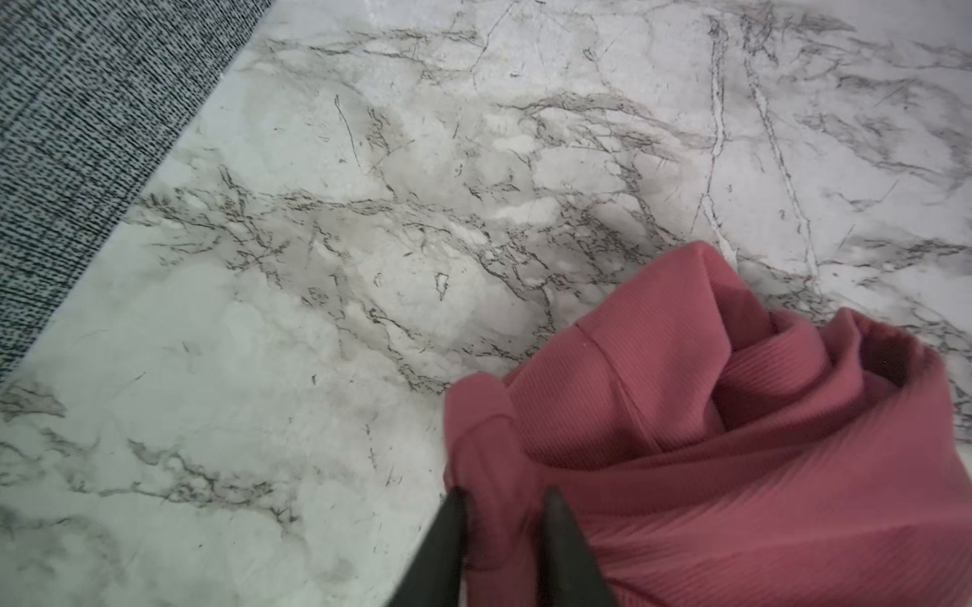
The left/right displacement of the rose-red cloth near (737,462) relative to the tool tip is 72 mm right.
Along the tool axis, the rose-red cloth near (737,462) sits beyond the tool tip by 10 mm.
